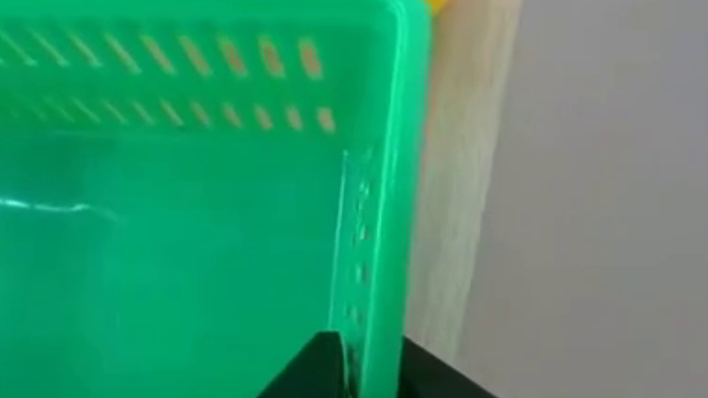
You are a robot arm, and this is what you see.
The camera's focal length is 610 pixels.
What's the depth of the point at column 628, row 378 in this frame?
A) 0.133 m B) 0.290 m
B
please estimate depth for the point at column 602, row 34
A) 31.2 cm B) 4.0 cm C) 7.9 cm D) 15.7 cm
A
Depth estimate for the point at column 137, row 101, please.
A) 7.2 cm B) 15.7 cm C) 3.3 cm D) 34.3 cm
B
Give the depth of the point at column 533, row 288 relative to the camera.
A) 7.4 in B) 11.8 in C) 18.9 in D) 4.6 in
B
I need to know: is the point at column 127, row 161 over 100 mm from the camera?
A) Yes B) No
A
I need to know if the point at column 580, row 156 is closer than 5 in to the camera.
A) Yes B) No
B
